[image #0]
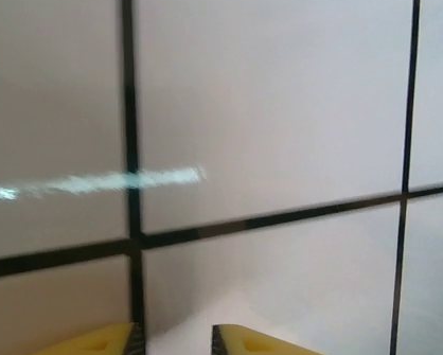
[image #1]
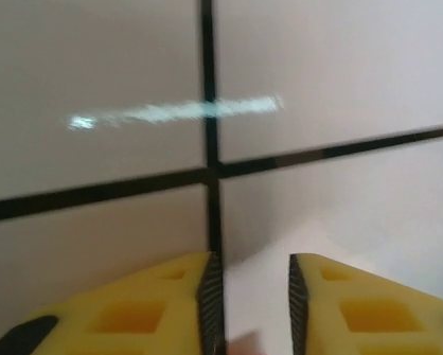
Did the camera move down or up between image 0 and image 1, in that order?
down

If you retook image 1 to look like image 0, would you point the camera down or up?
up

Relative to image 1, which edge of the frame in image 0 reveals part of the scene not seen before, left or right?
right

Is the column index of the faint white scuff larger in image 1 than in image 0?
yes

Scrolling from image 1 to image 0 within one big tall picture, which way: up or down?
up

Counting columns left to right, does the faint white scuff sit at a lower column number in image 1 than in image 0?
no

